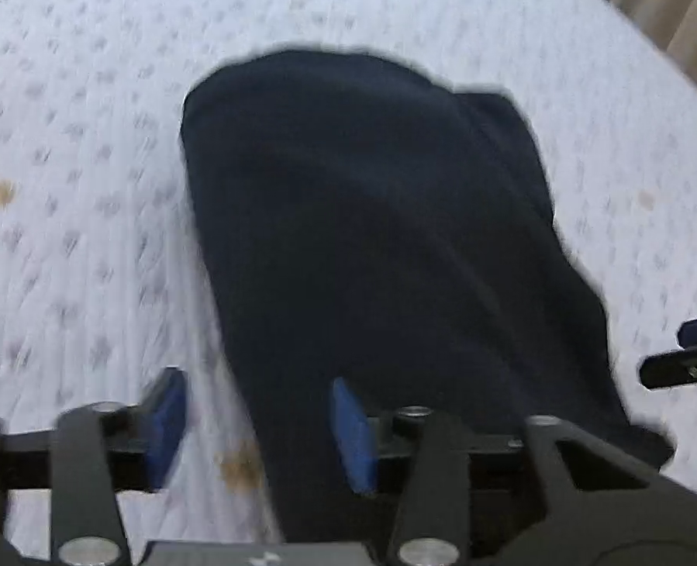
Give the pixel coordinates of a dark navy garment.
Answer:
(387,222)

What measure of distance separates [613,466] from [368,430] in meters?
0.04

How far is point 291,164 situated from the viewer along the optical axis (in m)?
0.29

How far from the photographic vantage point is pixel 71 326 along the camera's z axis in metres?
0.28

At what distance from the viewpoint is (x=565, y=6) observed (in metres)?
0.96

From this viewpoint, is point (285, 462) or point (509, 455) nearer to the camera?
point (509, 455)

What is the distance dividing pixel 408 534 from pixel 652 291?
0.48m

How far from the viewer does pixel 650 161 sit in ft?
2.06

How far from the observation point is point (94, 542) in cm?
5.9

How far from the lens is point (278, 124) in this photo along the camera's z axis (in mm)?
313

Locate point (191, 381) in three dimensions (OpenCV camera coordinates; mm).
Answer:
(-79, 52, 285)

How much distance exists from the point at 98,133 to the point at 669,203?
585 millimetres

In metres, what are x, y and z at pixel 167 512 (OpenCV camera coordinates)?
(-0.080, 0.106, 0.240)

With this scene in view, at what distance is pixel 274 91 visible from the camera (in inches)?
12.79

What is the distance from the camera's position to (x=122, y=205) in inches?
13.70

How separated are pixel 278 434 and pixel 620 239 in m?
0.40

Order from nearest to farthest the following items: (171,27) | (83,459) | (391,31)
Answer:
1. (83,459)
2. (171,27)
3. (391,31)

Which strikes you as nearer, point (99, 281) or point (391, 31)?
point (99, 281)
